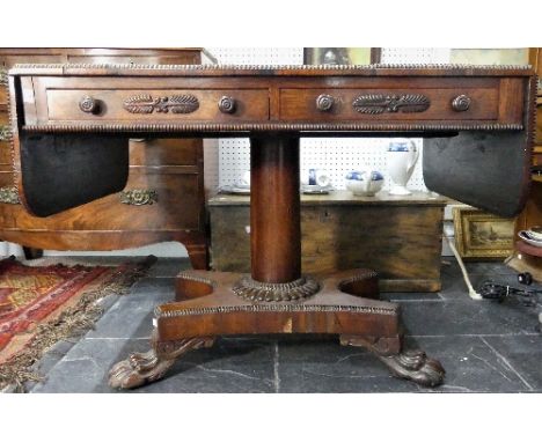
Please compare the rosewood sofa table and the carved rosette at (276, 289) and say which is nearer to the camera. Answer: The rosewood sofa table
How much length does the carved rosette at (276, 289) have? Answer: About 21 cm
Please, the length of the rosewood sofa table? Answer: About 107 cm
